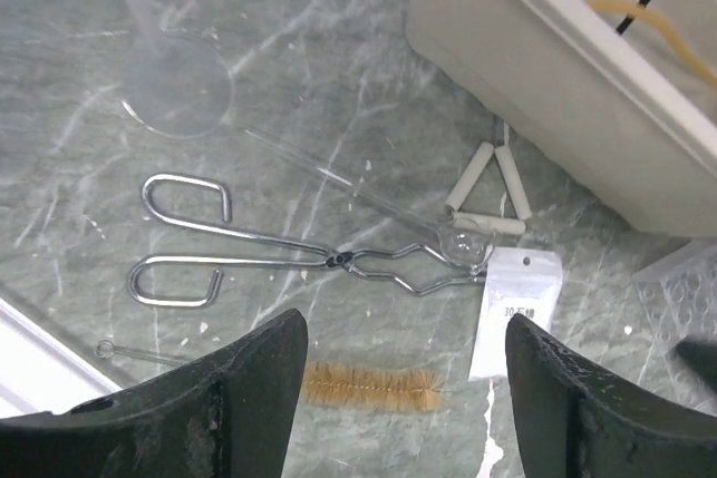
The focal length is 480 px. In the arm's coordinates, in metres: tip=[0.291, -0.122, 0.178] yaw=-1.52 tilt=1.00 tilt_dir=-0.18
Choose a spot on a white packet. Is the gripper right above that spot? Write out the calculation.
White packet: at (525, 270)
Where the gripper would land: (328, 310)
Error right in the picture ≈ 0.130 m
Error up in the picture ≈ 0.028 m
Picture right, in the arm's axes = (cos(yaw), sin(yaw)) = (cos(-1.52), sin(-1.52)) = (0.051, -0.999)
Picture up, in the arm's axes = (-sin(yaw), cos(yaw)) = (0.999, 0.051)
Move = error right * picture right + error up * picture up = 0.130 * (0.051, -0.999) + 0.028 * (0.999, 0.051) = (0.035, -0.128) m
New position = tip + move = (0.291, -0.122) + (0.035, -0.128) = (0.326, -0.250) m
Length of the move = sqrt(0.035^2 + (-0.128)^2) = 0.133 m
Lined up (within 0.02 m)? 0.133 >= 0.02, so no
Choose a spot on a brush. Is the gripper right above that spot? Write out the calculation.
Brush: at (338, 384)
Where the gripper would land: (328, 310)
Error right in the picture ≈ 0.005 m
Error up in the picture ≈ -0.045 m
Picture right, in the arm's axes = (cos(yaw), sin(yaw)) = (cos(-1.52), sin(-1.52)) = (0.051, -0.999)
Picture up, in the arm's axes = (-sin(yaw), cos(yaw)) = (0.999, 0.051)
Move = error right * picture right + error up * picture up = 0.005 * (0.051, -0.999) + (-0.045) * (0.999, 0.051) = (-0.045, -0.007) m
New position = tip + move = (0.291, -0.122) + (-0.045, -0.007) = (0.246, -0.129) m
Length of the move = sqrt((-0.045)^2 + (-0.007)^2) = 0.046 m
Lined up (within 0.02 m)? 0.046 >= 0.02, so no
